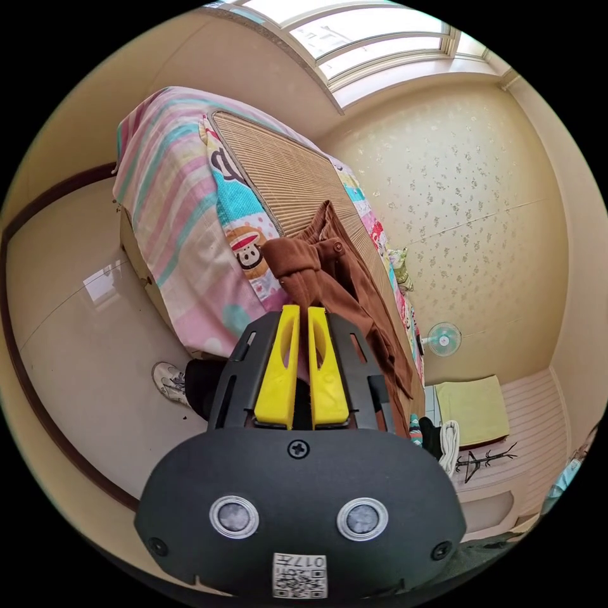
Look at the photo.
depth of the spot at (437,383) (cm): 243
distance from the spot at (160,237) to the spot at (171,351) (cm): 59
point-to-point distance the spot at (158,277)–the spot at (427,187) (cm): 218
